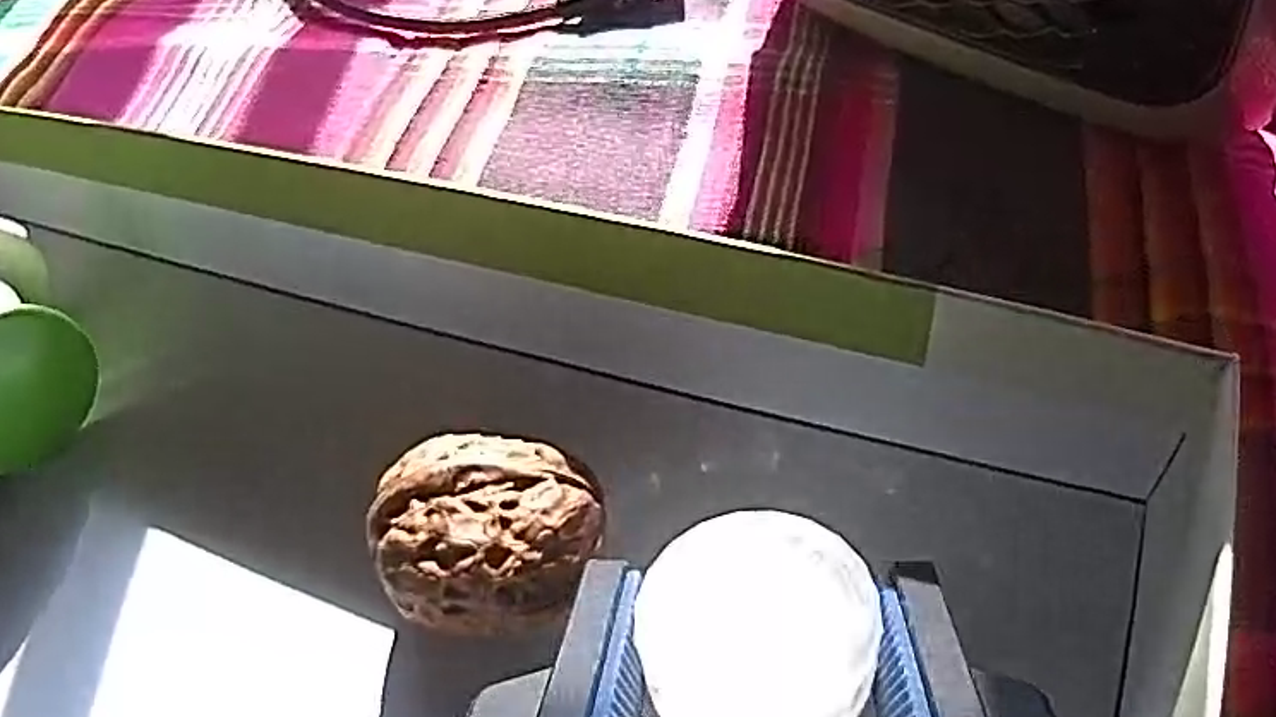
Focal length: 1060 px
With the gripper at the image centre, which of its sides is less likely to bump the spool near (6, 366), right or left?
Right.

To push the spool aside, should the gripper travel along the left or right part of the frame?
Left.

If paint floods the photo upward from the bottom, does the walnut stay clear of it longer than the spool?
No.

